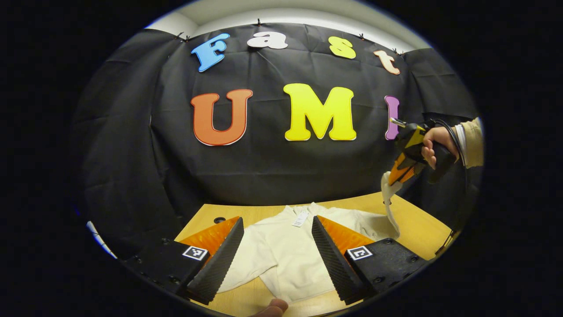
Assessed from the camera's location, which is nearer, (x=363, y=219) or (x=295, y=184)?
(x=363, y=219)

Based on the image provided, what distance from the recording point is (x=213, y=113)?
0.58 meters

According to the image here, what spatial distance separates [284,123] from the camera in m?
0.57

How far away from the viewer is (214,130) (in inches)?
23.18

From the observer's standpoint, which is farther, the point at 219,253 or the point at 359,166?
the point at 359,166

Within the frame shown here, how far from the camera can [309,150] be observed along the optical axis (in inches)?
23.39

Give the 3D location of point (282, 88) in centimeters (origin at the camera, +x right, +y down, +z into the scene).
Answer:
(0.9, -36.1, 54.3)

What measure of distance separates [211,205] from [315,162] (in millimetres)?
590

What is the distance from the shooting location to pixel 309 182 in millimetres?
633

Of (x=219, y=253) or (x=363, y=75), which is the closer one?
(x=219, y=253)

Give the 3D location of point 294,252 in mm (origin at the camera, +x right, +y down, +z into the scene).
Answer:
(43, 308, 337)

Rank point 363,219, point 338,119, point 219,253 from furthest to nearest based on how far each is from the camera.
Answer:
point 338,119 → point 363,219 → point 219,253

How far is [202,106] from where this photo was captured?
0.57m

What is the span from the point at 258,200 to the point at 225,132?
39.3cm

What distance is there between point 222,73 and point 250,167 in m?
0.56

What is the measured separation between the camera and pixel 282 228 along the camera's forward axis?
467mm

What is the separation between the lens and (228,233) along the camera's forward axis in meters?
0.10

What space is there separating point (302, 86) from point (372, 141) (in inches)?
17.71

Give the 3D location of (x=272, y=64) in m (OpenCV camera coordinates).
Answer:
(-0.036, -0.524, 0.523)

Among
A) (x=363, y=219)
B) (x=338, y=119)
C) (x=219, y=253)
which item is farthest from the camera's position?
(x=338, y=119)

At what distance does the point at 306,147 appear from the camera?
0.59 m

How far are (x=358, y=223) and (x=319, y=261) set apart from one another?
0.786 ft

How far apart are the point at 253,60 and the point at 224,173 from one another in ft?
2.14
